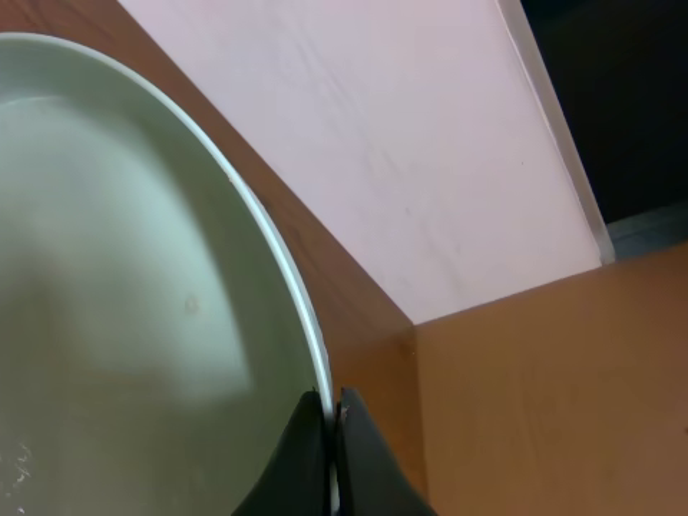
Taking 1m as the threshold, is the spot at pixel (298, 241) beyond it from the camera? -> No
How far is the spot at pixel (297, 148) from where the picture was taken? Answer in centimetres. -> About 74.5cm.
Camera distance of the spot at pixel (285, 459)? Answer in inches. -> Around 2.6in.
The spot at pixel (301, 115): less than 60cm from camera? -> No
